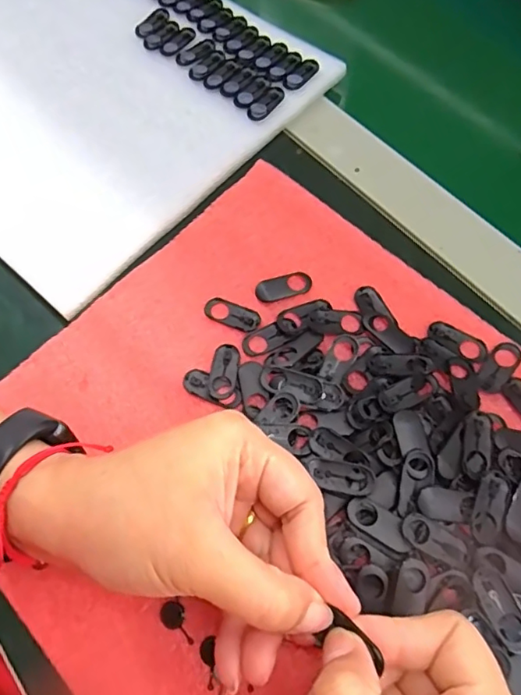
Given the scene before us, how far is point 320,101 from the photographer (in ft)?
1.213

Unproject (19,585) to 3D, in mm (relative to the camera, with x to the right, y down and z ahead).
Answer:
(-110, 108, 252)

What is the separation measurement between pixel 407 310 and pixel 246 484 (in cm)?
14.5

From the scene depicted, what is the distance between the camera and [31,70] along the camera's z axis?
38.1 centimetres

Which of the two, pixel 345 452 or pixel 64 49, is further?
pixel 64 49

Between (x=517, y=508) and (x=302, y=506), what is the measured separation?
10.9 centimetres

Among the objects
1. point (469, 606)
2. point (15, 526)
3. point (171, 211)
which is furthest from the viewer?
point (171, 211)

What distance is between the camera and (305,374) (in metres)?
0.281

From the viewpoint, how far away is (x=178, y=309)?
306mm

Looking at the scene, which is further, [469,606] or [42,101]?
[42,101]

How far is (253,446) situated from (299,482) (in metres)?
0.022

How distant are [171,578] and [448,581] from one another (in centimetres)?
12.8

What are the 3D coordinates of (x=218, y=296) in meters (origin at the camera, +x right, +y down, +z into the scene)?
(-0.024, -0.029, 0.307)

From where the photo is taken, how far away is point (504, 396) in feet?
0.939

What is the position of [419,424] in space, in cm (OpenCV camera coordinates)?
(7.5, 3.6, 26.8)

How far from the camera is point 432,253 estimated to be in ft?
1.072

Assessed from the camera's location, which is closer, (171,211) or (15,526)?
(15,526)

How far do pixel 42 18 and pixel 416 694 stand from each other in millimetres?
479

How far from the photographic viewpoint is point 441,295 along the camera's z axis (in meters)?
0.308

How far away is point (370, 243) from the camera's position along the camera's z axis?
0.324 meters

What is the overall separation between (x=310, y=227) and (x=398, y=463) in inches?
5.69

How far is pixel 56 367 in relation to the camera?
293 mm

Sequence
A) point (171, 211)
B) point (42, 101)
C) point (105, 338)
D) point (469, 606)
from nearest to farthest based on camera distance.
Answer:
point (469, 606), point (105, 338), point (171, 211), point (42, 101)
